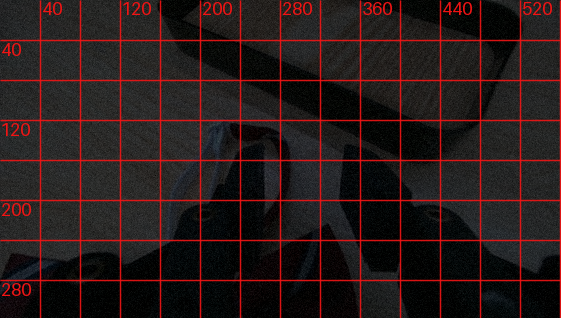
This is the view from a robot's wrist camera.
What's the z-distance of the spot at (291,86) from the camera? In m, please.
Around 0.158 meters.

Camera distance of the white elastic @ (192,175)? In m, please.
Around 0.155 meters.

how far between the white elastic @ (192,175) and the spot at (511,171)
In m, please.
Around 0.162 meters.

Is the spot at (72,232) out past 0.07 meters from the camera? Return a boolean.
True

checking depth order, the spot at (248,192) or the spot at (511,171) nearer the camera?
The spot at (248,192).

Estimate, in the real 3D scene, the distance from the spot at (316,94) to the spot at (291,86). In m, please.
Around 0.016 meters.

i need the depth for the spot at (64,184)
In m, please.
Around 0.159 meters.

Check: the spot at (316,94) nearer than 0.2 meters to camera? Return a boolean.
True

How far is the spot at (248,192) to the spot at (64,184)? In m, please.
Around 0.142 meters.

